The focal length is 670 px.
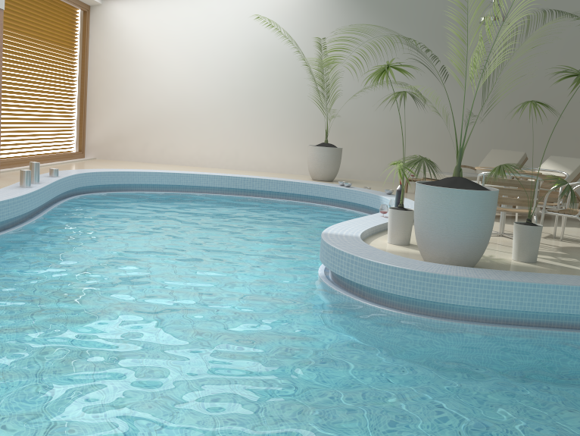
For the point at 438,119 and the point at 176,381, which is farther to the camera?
the point at 438,119

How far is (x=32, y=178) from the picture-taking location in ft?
26.7

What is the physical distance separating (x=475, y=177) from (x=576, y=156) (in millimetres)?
4210

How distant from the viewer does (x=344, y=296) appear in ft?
17.1

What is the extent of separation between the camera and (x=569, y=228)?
326 inches

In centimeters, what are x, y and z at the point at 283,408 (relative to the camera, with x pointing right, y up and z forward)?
(-3, -87, 310)

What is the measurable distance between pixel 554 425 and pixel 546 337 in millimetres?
1486

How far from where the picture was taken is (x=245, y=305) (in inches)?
187

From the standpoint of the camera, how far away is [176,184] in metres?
11.2

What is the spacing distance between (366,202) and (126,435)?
7.76 metres

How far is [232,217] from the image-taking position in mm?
8937

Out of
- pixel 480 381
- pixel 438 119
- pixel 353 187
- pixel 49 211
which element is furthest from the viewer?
pixel 438 119

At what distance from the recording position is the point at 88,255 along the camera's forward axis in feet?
19.8

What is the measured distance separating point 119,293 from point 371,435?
2559mm

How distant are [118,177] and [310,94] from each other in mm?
4561

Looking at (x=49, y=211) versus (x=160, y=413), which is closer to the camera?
(x=160, y=413)

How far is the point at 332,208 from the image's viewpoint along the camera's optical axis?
10.7 m

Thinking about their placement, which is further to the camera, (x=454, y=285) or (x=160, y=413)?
(x=454, y=285)

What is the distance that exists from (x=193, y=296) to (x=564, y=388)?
257 centimetres

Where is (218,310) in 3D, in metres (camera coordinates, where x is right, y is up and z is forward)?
(-0.48, -0.63, 4.60)

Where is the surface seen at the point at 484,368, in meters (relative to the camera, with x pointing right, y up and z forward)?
(1.11, -0.86, 3.79)

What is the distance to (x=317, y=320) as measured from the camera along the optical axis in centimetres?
451

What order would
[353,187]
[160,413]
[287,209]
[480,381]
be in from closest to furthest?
1. [160,413]
2. [480,381]
3. [287,209]
4. [353,187]
